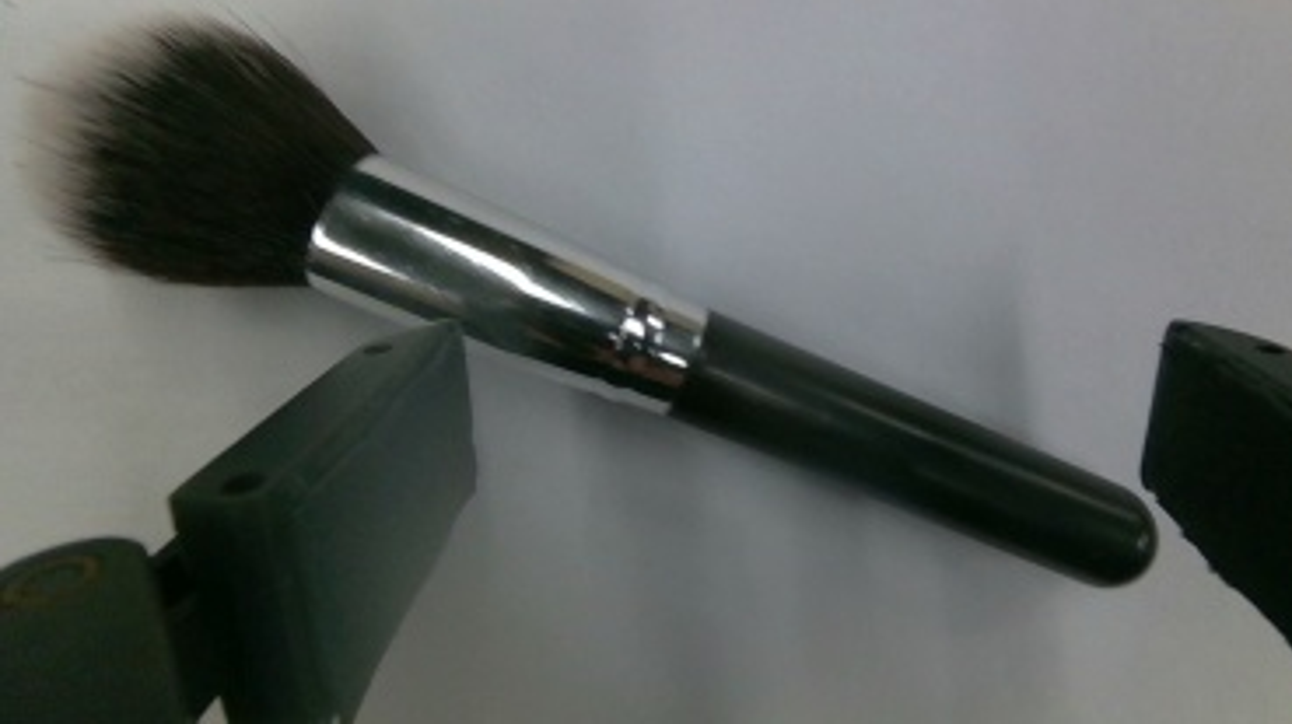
Checking: how far is the black handle at (775, 400) from my camera right now? Roughly is fine.

4 inches

How much length does the black handle at (775, 400) have? Roughly is fine.

3 inches

Along the viewing direction, how far away is the makeup brush at (229, 190)? Roughly is fine.

4 inches

